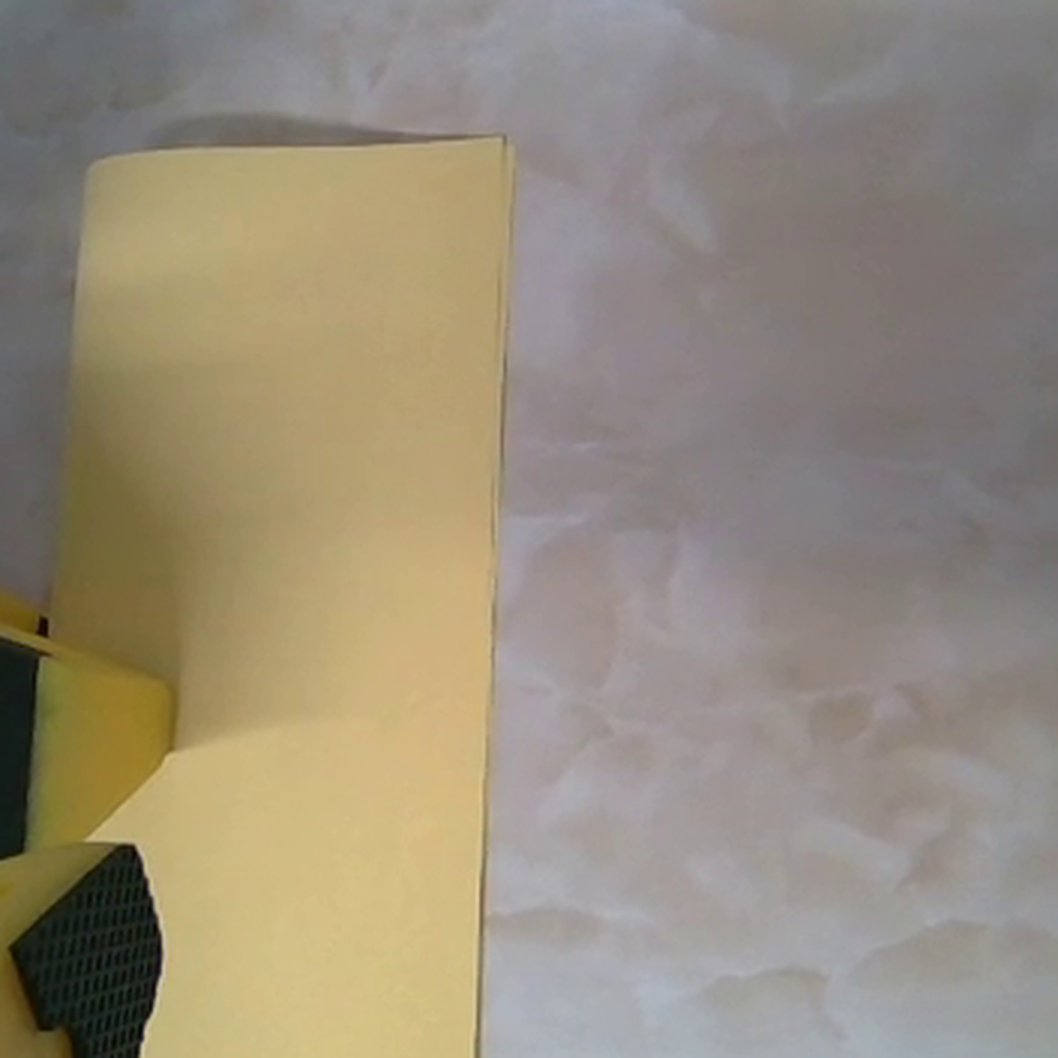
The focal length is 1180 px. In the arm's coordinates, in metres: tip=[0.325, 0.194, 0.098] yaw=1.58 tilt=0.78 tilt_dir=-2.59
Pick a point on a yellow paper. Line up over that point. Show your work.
Yellow paper: pixel (289, 337)
Spot straight below the gripper: (893, 805)
Gap right in the image ≈ -0.115 m
Gap up in the image ≈ 0.086 m
Image right, in the arm's axes = (cos(yaw), sin(yaw)) = (cos(1.58), sin(1.58)) = (-0.009, 1.000)
Image up, in the arm's axes = (-sin(yaw), cos(yaw)) = (-1.000, -0.009)
Move = gap right × image right + gap up × image up = -0.115 × (-0.009, 1.000) + 0.086 × (-1.000, -0.009) = (-0.085, -0.116) m
Goal = tip + move = (0.325, 0.194) + (-0.085, -0.116) = (0.240, 0.078) m
Distance to move = √((-0.085)² + (-0.116)²) = 0.144 m
Lined up already (within 0.02 m)? 0.144 ≥ 0.02, so no
